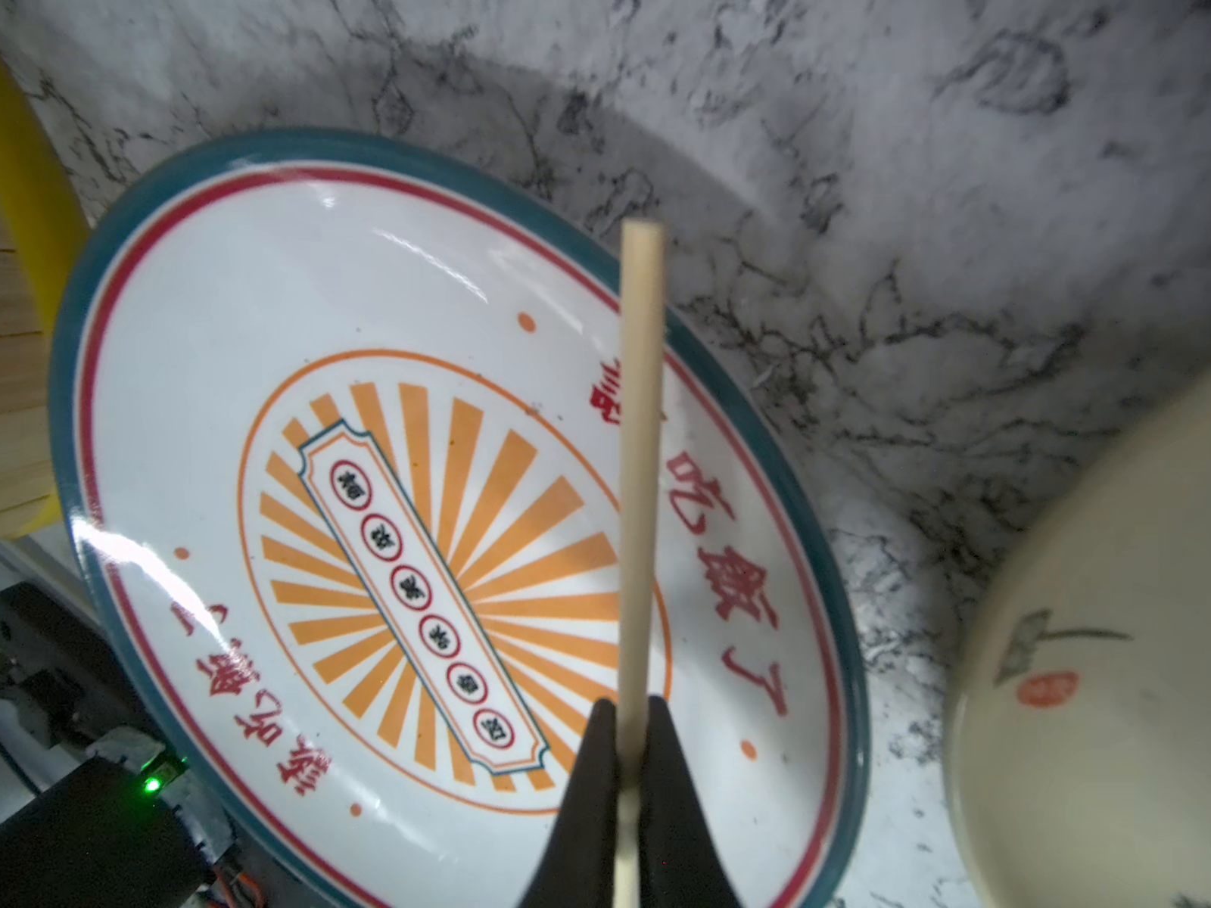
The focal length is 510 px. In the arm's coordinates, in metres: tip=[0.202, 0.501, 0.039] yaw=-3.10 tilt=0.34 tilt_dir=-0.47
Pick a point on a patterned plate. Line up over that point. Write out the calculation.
Patterned plate: pixel (238, 355)
Spot straight below the gripper: (656, 670)
Offset right in the picture ~ -0.099 m
Offset up in the picture ~ 0.059 m
Picture right, in the arm's axes = (cos(yaw), sin(yaw)) = (cos(-3.10), sin(-3.10)) = (-0.999, -0.042)
Picture up, in the arm's axes = (-sin(yaw), cos(yaw)) = (0.042, -0.999)
Move = offset right * picture right + offset up * picture up = -0.099 * (-0.999, -0.042) + 0.059 * (0.042, -0.999) = (0.101, -0.055) m
Target = tip + move = (0.202, 0.501) + (0.101, -0.055) = (0.303, 0.446) m
Length of the move = sqrt(0.101**2 + (-0.055)**2) = 0.115 m
Lined up to begin with (within 0.02 m)? 0.115 >= 0.02, so no
